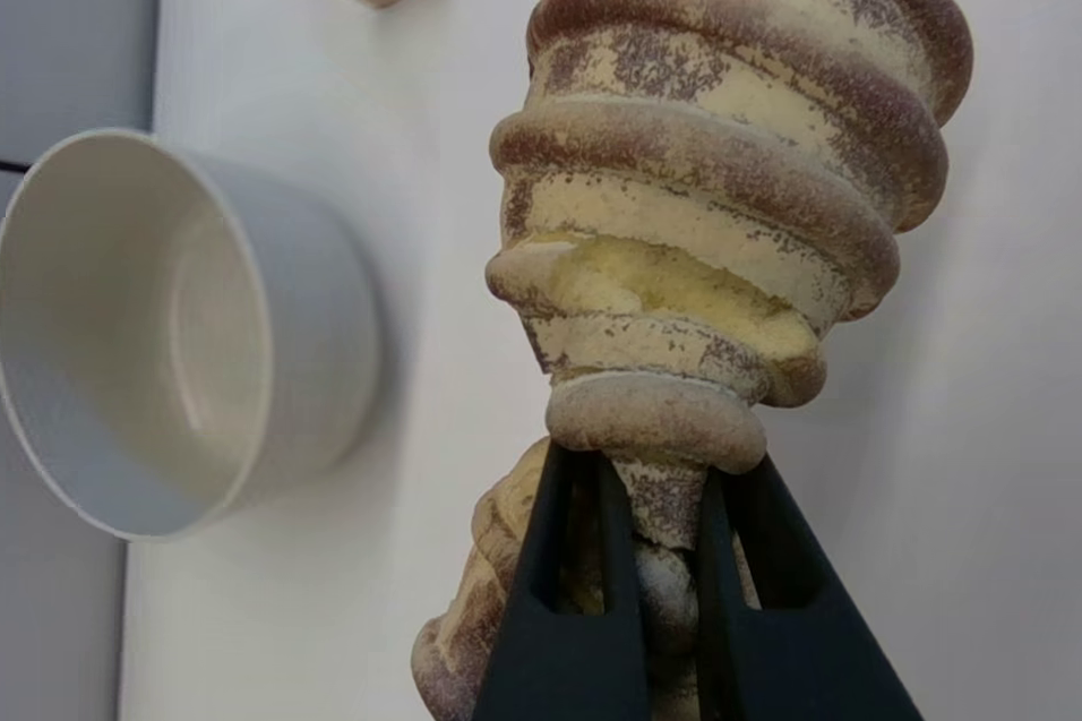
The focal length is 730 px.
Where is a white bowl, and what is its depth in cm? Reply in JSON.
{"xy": [185, 320], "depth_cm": 24.6}
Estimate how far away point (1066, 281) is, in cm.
16.0
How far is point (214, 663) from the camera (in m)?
0.29
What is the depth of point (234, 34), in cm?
24.0
